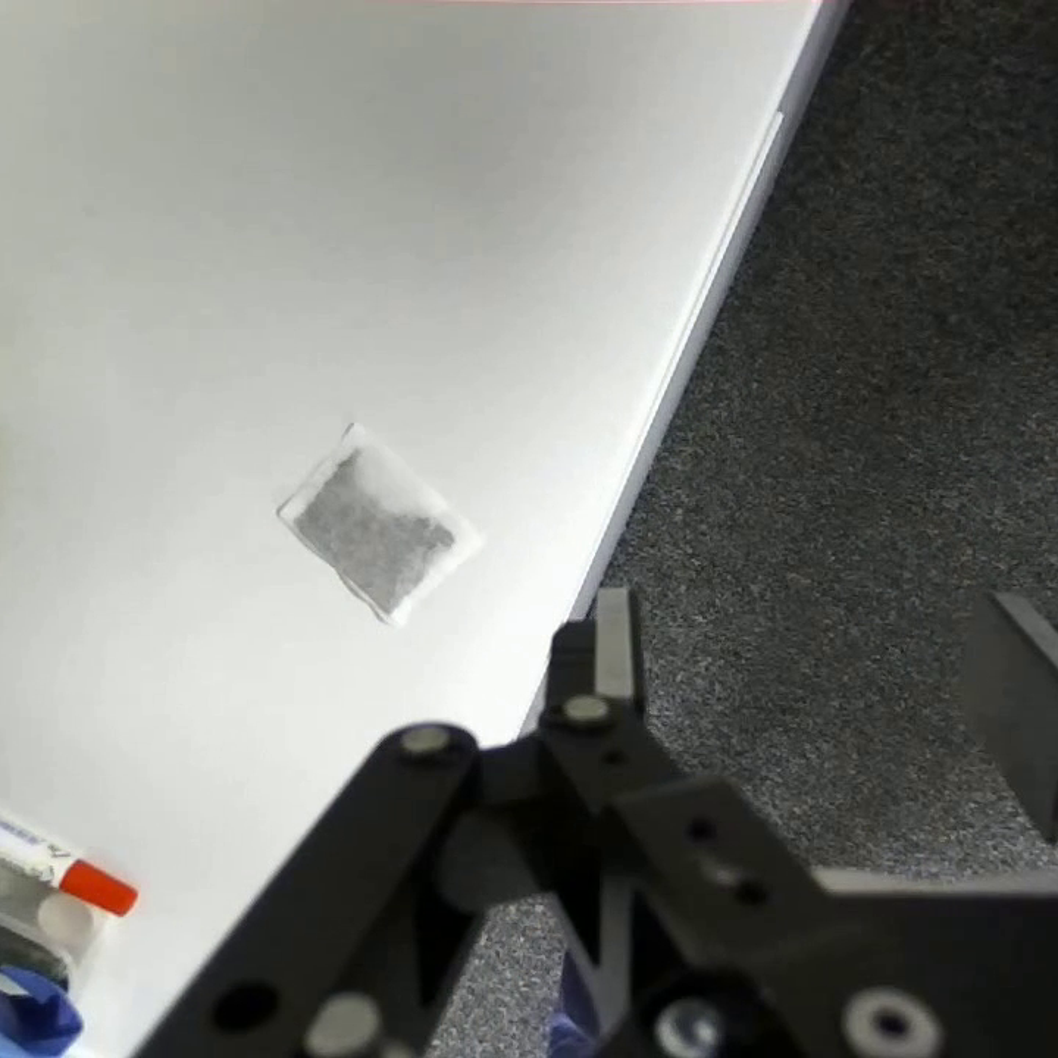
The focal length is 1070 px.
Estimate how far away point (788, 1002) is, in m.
0.08
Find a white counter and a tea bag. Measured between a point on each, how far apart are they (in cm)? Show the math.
White counter: at (271, 278), depth ≈ 46.8 cm
Tea bag: at (378, 532), depth ≈ 49.5 cm
Gap in the image plane ≈ 11.8 cm
Depth gap = 49.5 - 46.8 = 2.7 cm
Total distance = √(gap in the image plane² + depth gap²) = √(11.8² + 2.7²) = 12.1 cm
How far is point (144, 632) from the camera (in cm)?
53.1
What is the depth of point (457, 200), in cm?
44.4
